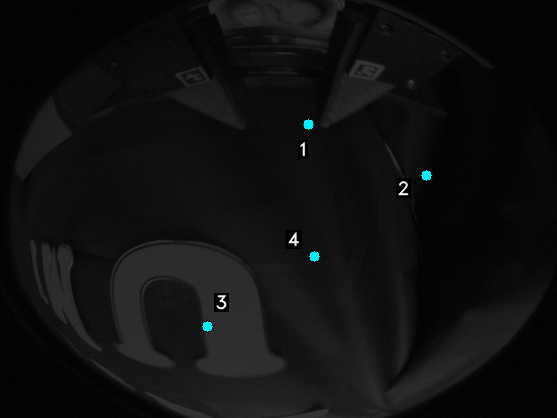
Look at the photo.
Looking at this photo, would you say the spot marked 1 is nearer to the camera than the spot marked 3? no
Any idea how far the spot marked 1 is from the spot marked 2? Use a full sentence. The segment joining the spot marked 1 and the spot marked 2 has a length of 11.0 inches.
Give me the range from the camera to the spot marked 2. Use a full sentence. The camera is separated from the spot marked 2 by 9.4 inches.
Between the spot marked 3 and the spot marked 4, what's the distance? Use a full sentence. A string stretched from the spot marked 3 to the spot marked 4 would measure 9.3 inches.
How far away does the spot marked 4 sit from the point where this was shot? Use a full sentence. The picture puts the spot marked 4 at a depth of 12.7 inches.
